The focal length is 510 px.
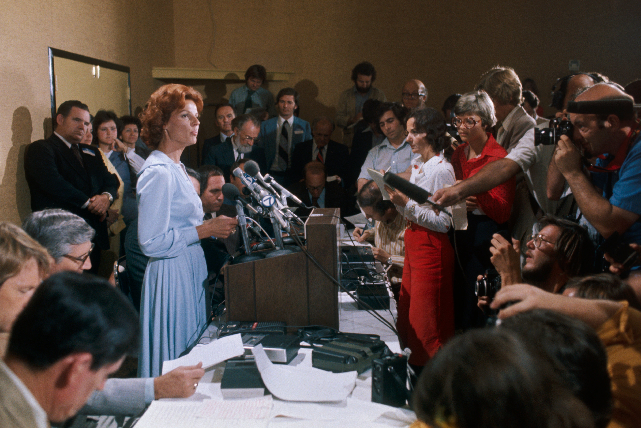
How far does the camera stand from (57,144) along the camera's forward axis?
3119 millimetres

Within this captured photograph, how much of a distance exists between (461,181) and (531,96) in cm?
200

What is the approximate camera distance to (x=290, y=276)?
169cm

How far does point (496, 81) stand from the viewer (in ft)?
8.67

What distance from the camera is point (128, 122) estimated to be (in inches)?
165

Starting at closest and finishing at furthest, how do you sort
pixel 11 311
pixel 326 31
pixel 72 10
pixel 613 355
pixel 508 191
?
1. pixel 613 355
2. pixel 11 311
3. pixel 508 191
4. pixel 72 10
5. pixel 326 31

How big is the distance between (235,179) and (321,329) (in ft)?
6.01

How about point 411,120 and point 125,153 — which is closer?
point 411,120

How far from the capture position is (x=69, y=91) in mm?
3684

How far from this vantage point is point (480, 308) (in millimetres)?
1957

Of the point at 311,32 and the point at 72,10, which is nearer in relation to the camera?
the point at 72,10

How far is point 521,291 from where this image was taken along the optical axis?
0.99 metres

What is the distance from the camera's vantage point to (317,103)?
6.14 meters

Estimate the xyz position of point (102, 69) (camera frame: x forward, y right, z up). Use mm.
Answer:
(4270, -1829, 1215)

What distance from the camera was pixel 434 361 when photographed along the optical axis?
67 centimetres

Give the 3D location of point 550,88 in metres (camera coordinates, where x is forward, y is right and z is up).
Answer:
(6.07, 2.74, 1.50)

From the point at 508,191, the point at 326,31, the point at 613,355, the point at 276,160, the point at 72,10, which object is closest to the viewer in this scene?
the point at 613,355

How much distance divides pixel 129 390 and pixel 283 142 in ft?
11.4

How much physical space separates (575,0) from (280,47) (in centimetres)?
345

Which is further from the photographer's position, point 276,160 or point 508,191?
point 276,160

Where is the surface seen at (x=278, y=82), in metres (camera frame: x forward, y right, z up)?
(6.03, -0.49, 1.56)

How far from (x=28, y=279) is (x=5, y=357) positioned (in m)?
0.50

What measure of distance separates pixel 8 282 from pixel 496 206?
6.64 feet
